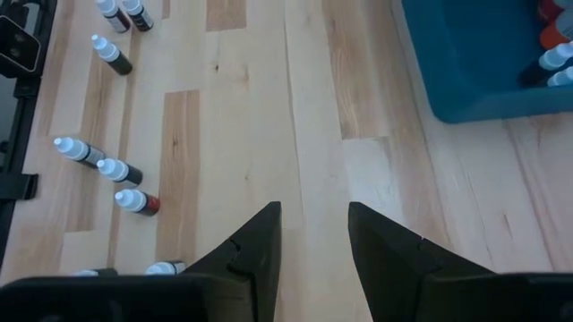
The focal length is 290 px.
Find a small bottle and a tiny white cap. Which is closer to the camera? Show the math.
Small bottle: pixel (110, 54), depth ≈ 28.7 cm
Tiny white cap: pixel (114, 170), depth ≈ 23.9 cm
Comparison: 23.9 < 28.7
Closer to the camera: tiny white cap
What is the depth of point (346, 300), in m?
0.24
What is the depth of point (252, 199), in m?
0.27
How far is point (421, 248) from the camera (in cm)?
6.9
